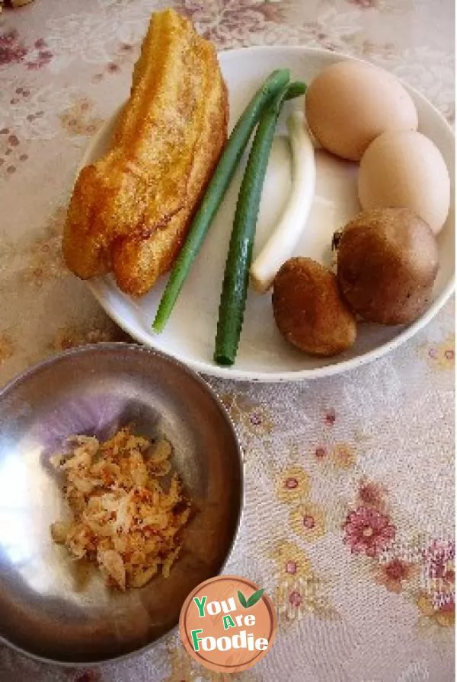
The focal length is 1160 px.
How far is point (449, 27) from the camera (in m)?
0.69
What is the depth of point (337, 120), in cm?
58.7
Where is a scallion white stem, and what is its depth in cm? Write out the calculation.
Location: (292, 208)
Edge pixels: (265, 290), (302, 113)
Size in the image = √((302 - 265)² + (290 - 113)²) = 181 px
True size ≈ 9.0 cm
Depth = focal length × true size / size in the image = 1160 × 9.0 / 181 = 57.7 cm
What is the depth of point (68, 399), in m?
0.51
